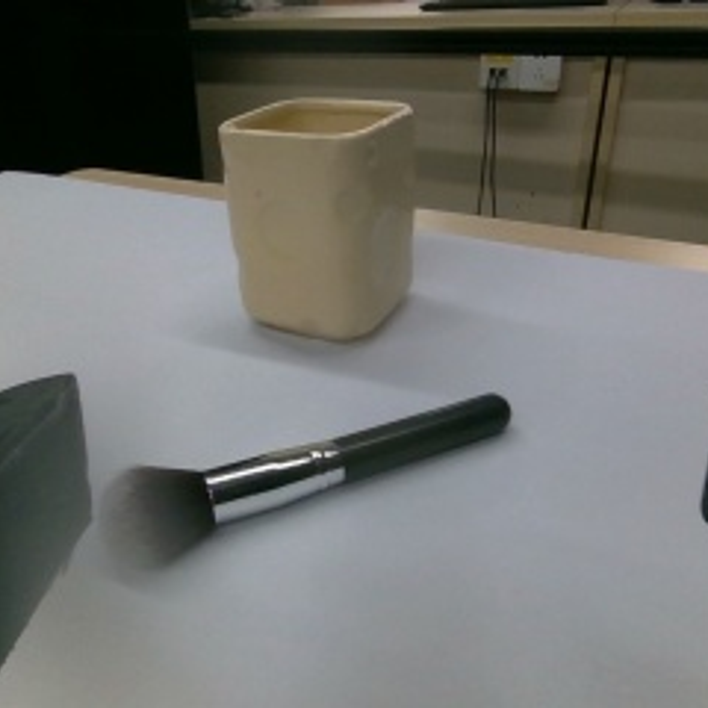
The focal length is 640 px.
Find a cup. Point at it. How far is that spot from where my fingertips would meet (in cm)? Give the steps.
Where the fingertips would meet: pixel (385, 389), depth ≈ 11.2 cm
Cup: pixel (317, 151), depth ≈ 28.5 cm
Ahead = object depth − fingertip depth = 28.5 − 11.2 = 17.3 cm
Right of the fingertips ≈ -1.7 cm
Down from the fingertips ≈ -9.6 cm
Distance = √(ahead² + right² + down²) = √(17.3² + (-1.7)² + (-9.6)²) = 19.9 cm
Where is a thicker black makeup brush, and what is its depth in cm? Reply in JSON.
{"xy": [163, 505], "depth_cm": 21.7}
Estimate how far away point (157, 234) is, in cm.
50.1
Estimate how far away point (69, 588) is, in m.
0.21
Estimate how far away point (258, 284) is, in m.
0.34
